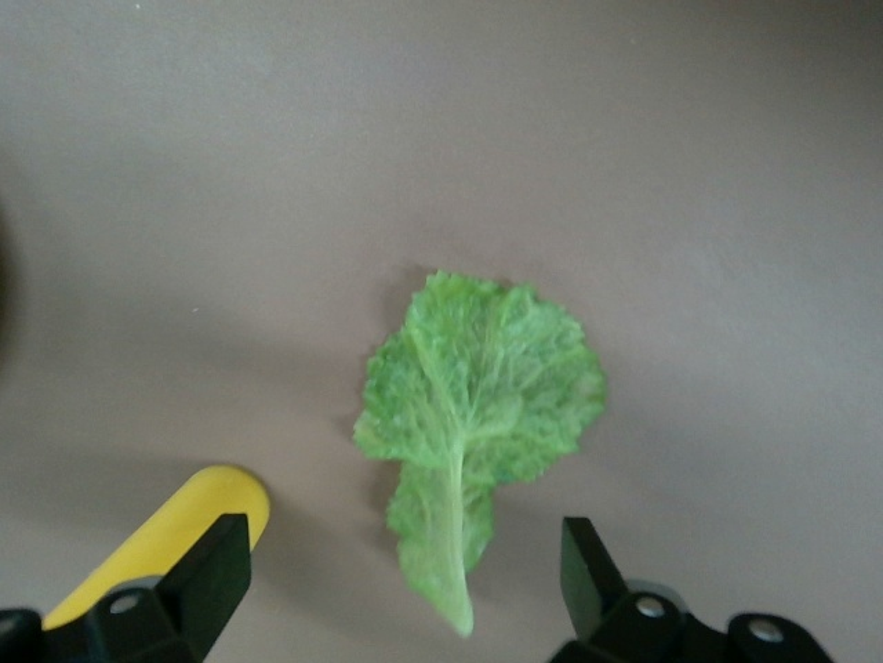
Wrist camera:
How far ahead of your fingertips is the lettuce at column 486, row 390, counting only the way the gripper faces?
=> 9.9 cm forward.
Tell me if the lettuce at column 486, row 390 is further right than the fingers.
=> Yes.
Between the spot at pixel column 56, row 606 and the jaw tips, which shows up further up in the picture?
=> The jaw tips.
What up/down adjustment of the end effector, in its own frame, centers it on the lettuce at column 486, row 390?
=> 2.1 cm up.
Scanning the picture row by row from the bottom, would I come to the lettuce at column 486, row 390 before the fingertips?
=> No.
